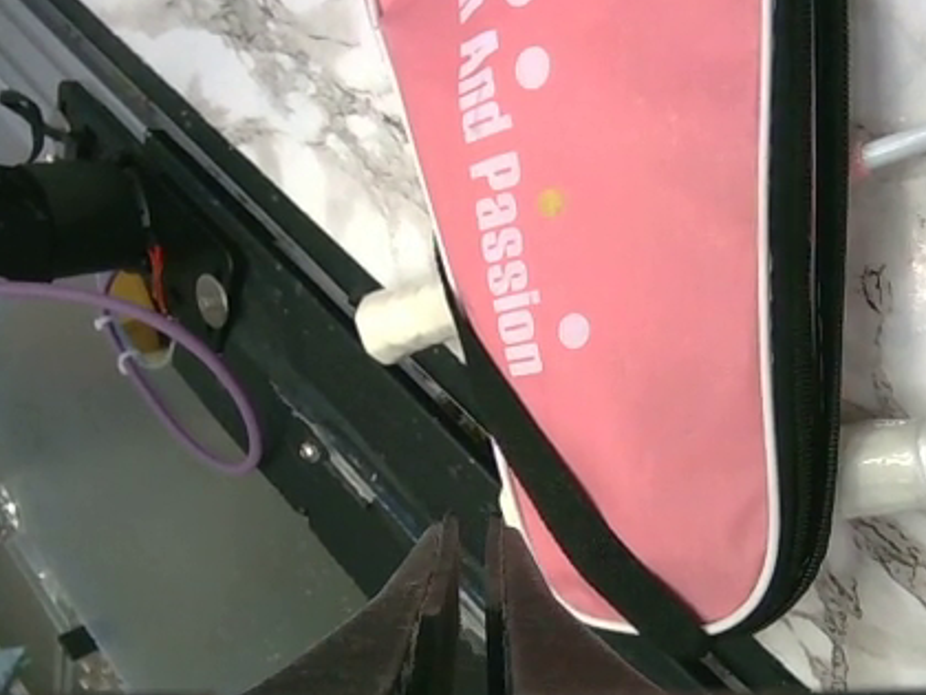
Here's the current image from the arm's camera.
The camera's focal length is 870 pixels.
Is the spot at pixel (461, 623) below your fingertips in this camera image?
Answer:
Yes.
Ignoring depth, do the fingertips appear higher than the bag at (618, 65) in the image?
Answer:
No.
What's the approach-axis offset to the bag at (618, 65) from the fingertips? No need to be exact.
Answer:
About 149 millimeters.
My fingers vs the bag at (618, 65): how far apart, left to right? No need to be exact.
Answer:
Right by 38 millimeters.
